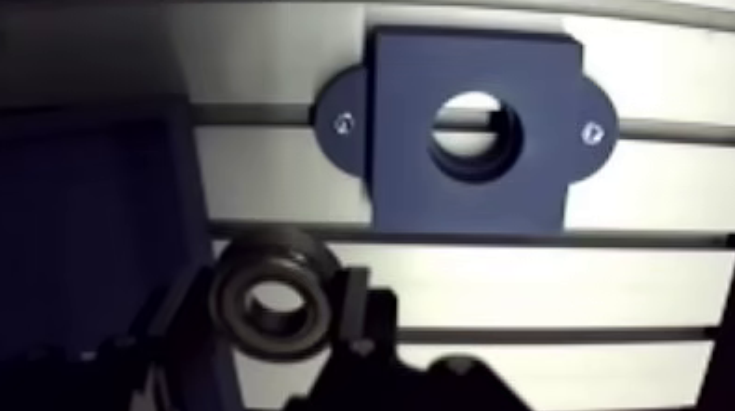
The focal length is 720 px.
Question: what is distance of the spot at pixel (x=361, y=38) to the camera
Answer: Estimated at 26.7 cm.

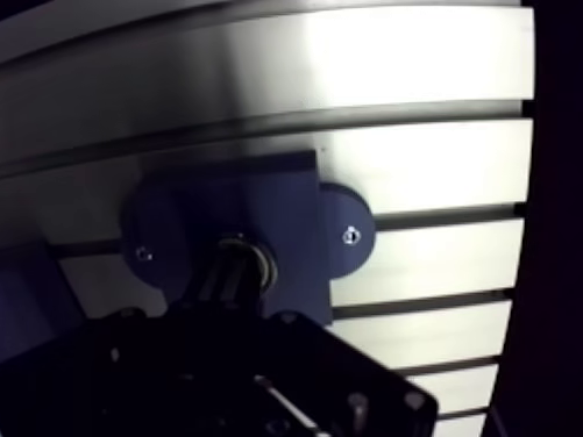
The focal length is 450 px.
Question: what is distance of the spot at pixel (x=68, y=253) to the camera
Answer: Estimated at 22.3 cm.

